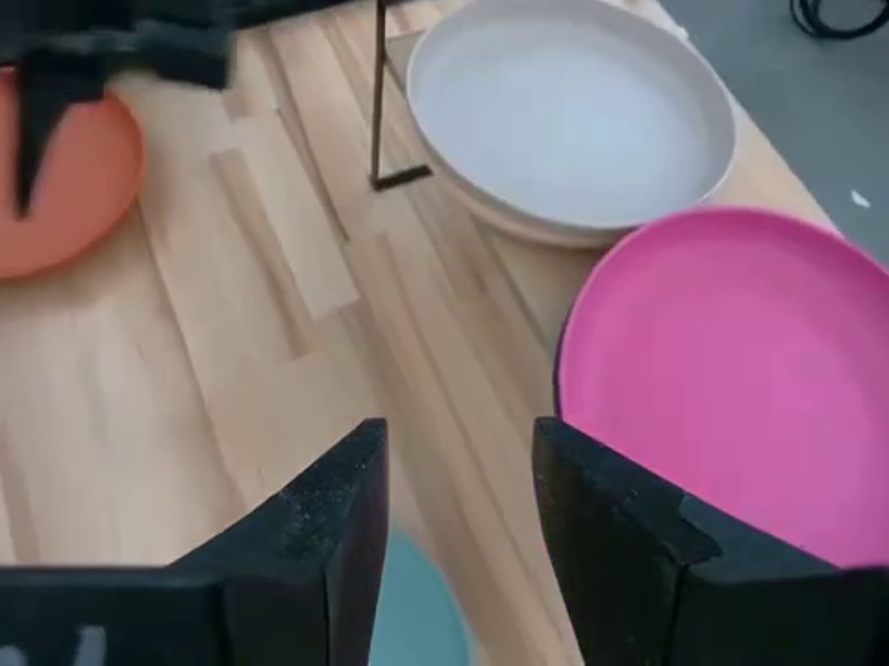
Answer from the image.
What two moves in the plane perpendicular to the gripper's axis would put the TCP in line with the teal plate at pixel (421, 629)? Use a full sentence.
The in-plane displacement from the gripper axis to the teal plate at pixel (421, 629) amounts to 0.004 m to the left and 0.254 m down.

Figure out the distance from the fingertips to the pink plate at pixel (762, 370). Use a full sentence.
The separation between the fingertips and the pink plate at pixel (762, 370) measures 0.256 m.

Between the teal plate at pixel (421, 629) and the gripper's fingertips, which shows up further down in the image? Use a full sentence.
The teal plate at pixel (421, 629) is further down in the image.

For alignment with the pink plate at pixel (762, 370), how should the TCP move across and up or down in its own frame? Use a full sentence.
To center the pink plate at pixel (762, 370) on the tool axis, the gripper moves 0.167 m to the right and 0.067 m down.

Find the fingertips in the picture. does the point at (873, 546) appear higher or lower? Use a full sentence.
In the picture, the point at (873, 546) appears lower than the fingertips.

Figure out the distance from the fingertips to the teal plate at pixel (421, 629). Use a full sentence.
Distance from the claw tips to the teal plate at pixel (421, 629) is estimated at 0.322 m.

